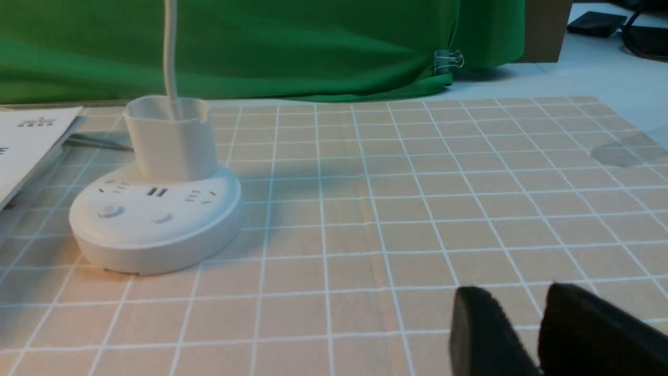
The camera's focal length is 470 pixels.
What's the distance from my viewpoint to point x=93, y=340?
30.7 cm

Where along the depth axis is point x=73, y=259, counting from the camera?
37.3 cm

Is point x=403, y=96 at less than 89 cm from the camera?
yes

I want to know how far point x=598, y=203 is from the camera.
43.7 cm

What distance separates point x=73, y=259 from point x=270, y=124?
27.7 cm

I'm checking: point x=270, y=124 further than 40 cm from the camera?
yes

